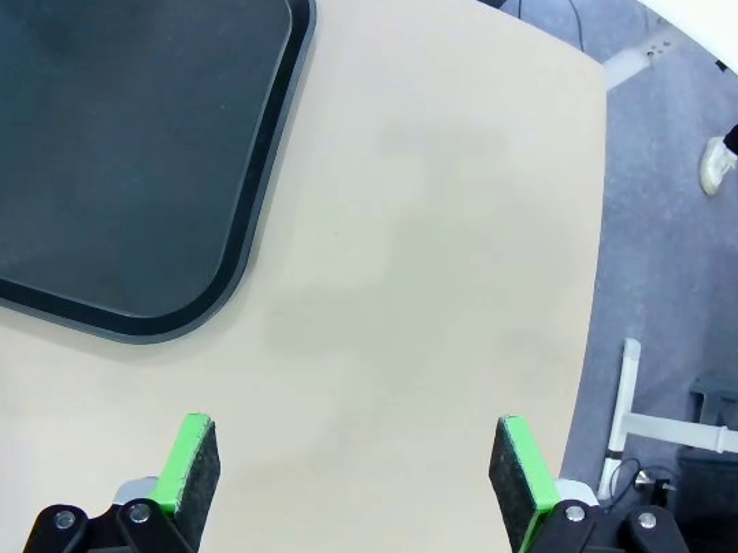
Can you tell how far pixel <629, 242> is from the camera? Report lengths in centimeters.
about 140 cm
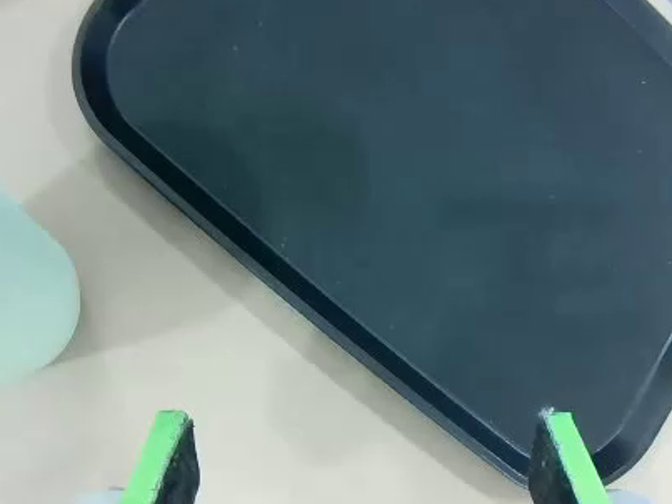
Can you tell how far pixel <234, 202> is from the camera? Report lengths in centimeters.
about 27 cm
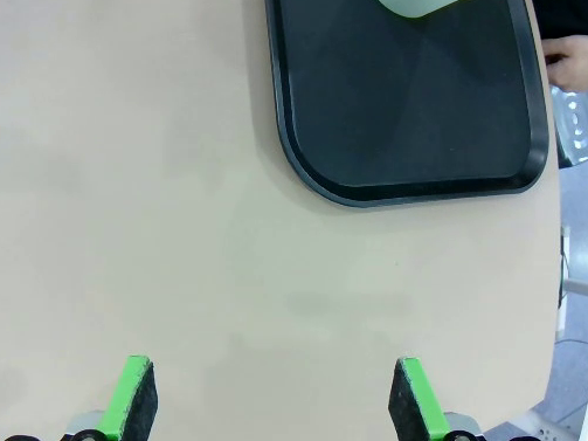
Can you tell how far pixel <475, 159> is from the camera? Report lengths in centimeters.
about 34 cm
